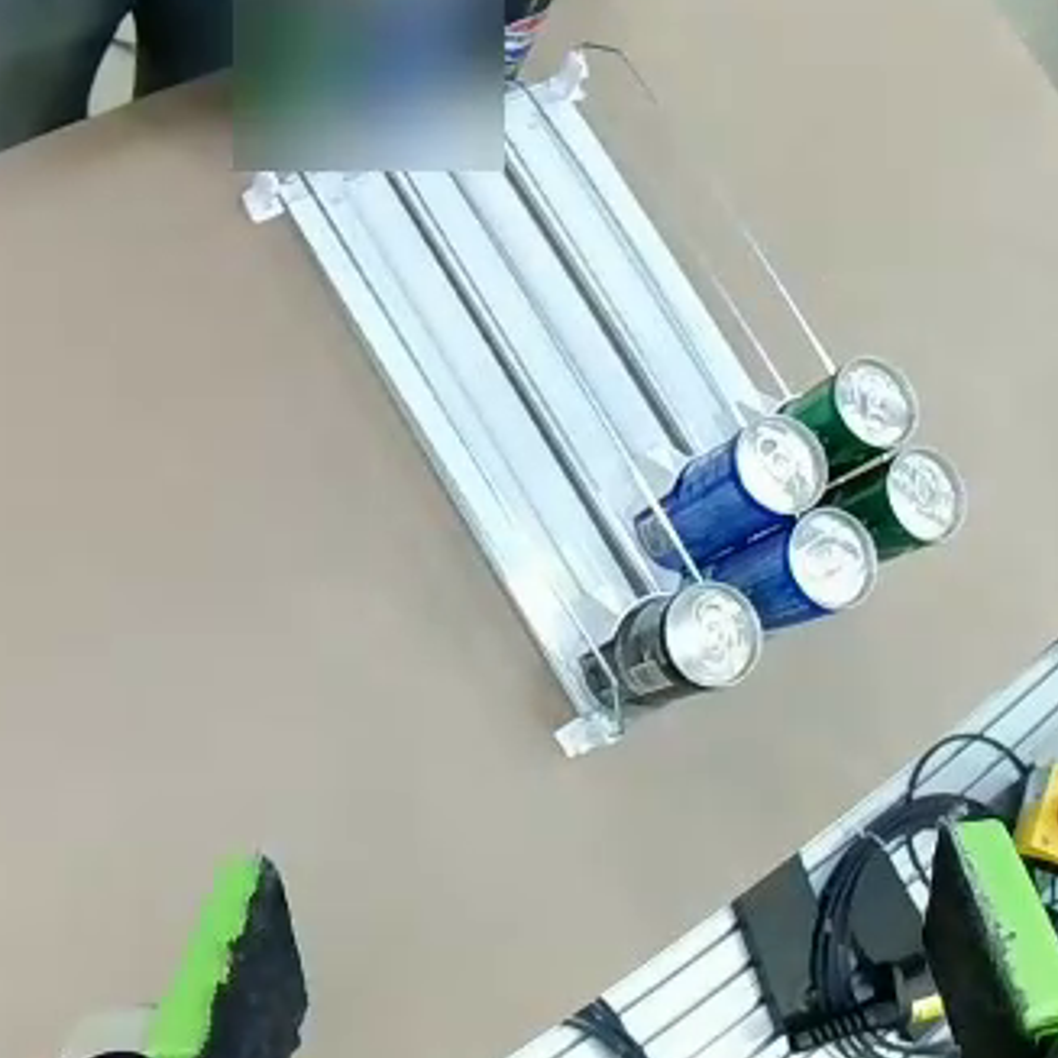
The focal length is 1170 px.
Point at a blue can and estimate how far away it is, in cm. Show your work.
Position in the image: (742, 490)
Opposite edges: (706, 454), (756, 534)
Apparent size = √((756 - 706)² + (534 - 454)²) = 94 px
Actual size ≈ 4.9 cm
Depth = focal length · actual size / apparent size = 1170 · 4.9 / 94 = 61.0 cm
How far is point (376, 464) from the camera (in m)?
0.658
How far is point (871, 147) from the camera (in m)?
0.834
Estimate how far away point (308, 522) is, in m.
0.639
